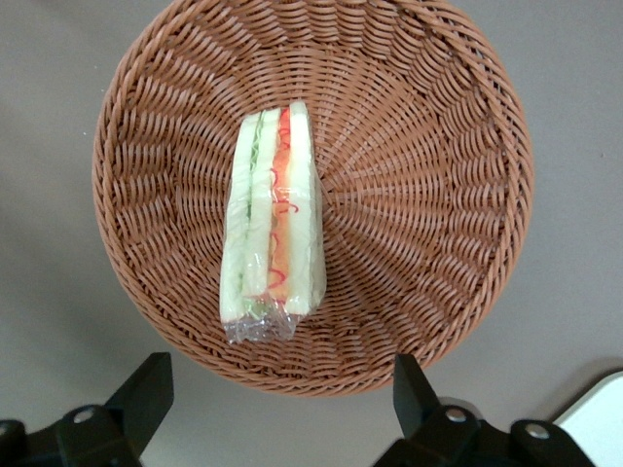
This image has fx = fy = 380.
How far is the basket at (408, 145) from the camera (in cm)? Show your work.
Real size ≈ 29.0 cm
Edge pixels: (94, 197), (531, 197)
Size in pixels = 531 − 94 = 437 px
Depth = focal length × real size ÷ size in pixels = 380 × 29.0 ÷ 437 = 25.2 cm
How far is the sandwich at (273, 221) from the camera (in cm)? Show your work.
Real size ≈ 5.8 cm
Edge pixels: (223, 225), (322, 219)
Size in pixels = √((322 − 223)² + (225 − 219)²) = 99 px
Depth = focal length × real size ÷ size in pixels = 380 × 5.8 ÷ 99 = 22.3 cm
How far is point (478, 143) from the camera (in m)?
0.247
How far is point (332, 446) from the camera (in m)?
0.360
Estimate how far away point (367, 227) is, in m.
0.290
